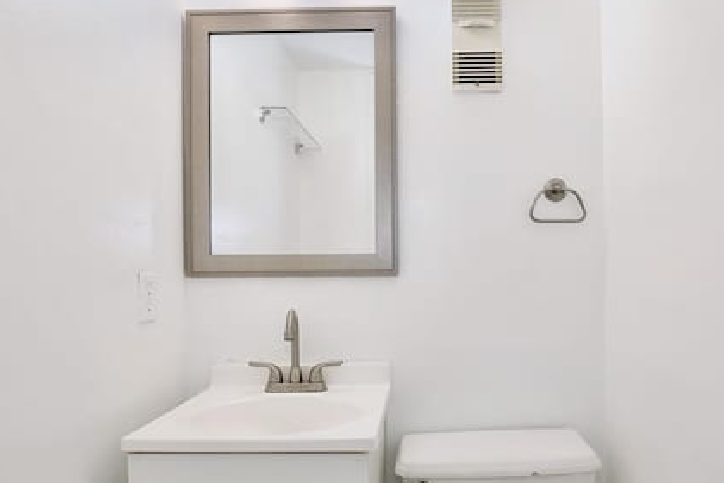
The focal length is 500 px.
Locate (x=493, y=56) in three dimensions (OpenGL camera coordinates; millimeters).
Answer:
(380, 526, -1424)

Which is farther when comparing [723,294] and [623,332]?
[623,332]

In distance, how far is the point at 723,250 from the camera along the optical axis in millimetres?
821

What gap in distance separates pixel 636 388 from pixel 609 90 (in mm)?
807

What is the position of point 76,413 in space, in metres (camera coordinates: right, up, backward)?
(-0.54, -0.33, -1.02)

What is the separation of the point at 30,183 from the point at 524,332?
1171mm

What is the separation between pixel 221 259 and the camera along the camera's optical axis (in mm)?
1500

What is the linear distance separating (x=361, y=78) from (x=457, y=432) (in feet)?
3.43

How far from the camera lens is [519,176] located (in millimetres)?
1413

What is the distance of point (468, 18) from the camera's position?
1.42 metres

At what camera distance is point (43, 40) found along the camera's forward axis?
98 cm

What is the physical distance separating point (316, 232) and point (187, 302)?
0.43 metres

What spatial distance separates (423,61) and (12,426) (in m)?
1.25

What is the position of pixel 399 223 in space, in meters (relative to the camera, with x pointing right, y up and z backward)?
(0.11, 0.05, -1.45)

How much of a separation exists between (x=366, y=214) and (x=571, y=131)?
2.08 ft

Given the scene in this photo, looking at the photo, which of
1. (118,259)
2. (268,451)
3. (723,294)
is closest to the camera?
(723,294)

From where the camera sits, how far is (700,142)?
0.89 meters

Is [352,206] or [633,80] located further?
[352,206]

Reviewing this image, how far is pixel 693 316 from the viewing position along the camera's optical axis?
2.98ft

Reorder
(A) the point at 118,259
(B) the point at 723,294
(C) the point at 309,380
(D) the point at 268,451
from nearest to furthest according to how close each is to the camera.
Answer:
1. (B) the point at 723,294
2. (D) the point at 268,451
3. (A) the point at 118,259
4. (C) the point at 309,380

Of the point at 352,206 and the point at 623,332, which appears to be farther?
the point at 352,206

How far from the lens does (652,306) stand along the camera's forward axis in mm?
1087

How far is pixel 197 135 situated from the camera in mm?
1528
